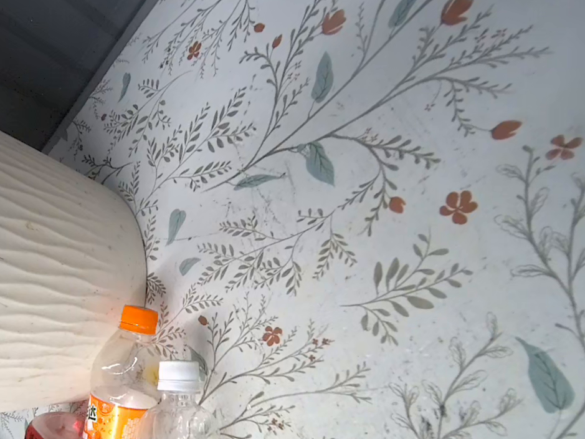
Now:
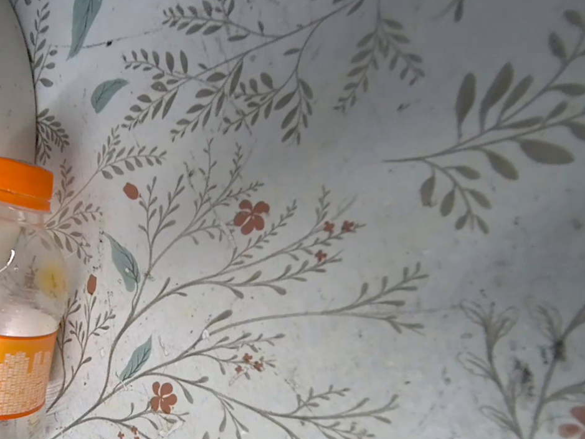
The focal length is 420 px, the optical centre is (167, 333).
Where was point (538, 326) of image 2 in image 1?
[430, 397]
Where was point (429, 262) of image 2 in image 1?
[370, 361]
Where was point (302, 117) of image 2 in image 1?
[296, 281]
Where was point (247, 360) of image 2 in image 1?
[274, 422]
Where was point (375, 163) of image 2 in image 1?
[336, 306]
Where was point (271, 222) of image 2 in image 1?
[283, 339]
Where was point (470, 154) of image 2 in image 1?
[383, 303]
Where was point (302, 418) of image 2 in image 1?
out of view
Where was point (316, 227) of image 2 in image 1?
[308, 341]
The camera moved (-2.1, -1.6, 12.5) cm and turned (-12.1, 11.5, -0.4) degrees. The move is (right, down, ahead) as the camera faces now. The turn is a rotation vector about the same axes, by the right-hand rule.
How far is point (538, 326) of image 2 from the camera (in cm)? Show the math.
In image 1: (430, 397)
Lens distortion: small
With the camera's turn undone = (430, 397) rotated by (12.1, -11.5, 0.4) degrees = (322, 307)
Disparity in x = 322 − 538 = -216 px
Pixels from centre = 322 − 167 = 155 px
Depth = (focal length × move right − pixels from centre × move ahead) ÷ disparity = (420 × (-2.1) − 155 × 12.5) ÷ (-216) = (-882 − 1937.5) ÷ (-216) = -2819.5 ÷ (-216) = 13.1 cm
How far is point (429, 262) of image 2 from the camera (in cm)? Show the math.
In image 1: (370, 361)
Lens distortion: small
With the camera's turn undone = (370, 361) rotated by (12.1, -11.5, 0.4) degrees = (275, 274)
Disparity in x = 275 − 429 = -154 px
Pixels from centre = 275 − 167 = 108 px
Depth = (focal length × move right − pixels from centre × move ahead) ÷ disparity = (420 × (-2.1) − 108 × 12.5) ÷ (-154) = (-882 − 1350) ÷ (-154) = -2232 ÷ (-154) = 14.5 cm
